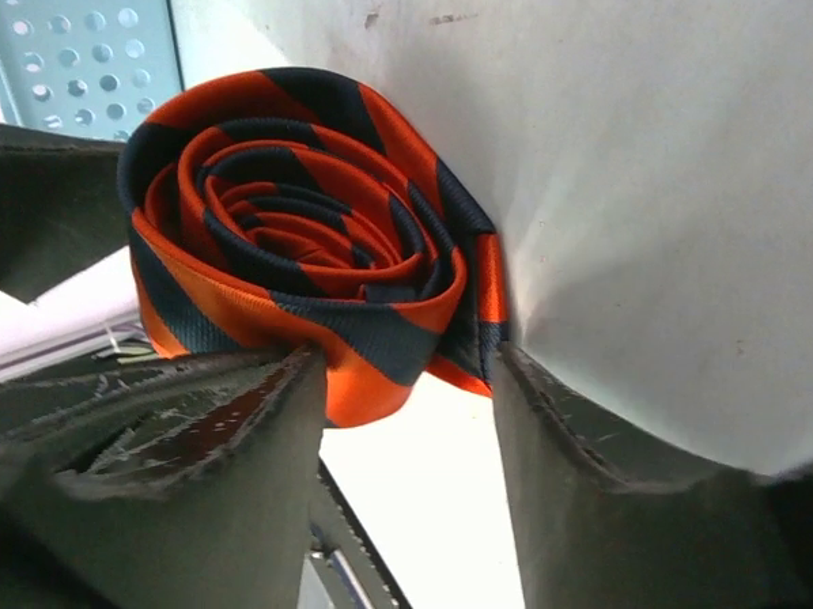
| the fabric width | 8.4 centimeters |
